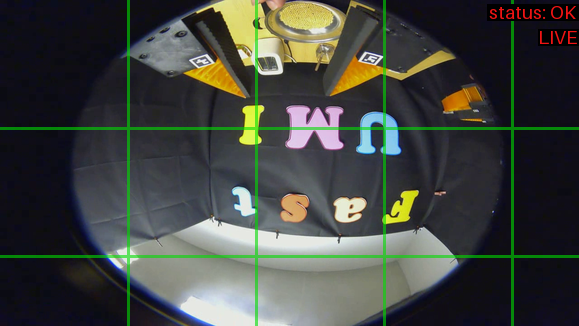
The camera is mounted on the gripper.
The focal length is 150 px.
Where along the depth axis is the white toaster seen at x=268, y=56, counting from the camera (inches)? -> 18.1 inches
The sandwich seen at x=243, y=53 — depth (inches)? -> 20.7 inches
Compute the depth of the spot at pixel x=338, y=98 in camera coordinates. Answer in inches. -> 33.0 inches
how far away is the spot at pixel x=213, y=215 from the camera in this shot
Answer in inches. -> 50.0 inches
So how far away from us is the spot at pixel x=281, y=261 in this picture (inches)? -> 60.7 inches
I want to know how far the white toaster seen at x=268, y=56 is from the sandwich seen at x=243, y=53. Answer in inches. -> 7.9 inches
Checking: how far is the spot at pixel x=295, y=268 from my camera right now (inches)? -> 60.4 inches
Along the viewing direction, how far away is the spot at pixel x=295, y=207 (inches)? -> 41.5 inches
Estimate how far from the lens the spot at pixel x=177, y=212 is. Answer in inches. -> 35.0 inches
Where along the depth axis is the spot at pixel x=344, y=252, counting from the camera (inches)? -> 48.9 inches
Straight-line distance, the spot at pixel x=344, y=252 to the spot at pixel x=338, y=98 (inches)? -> 68.8 inches
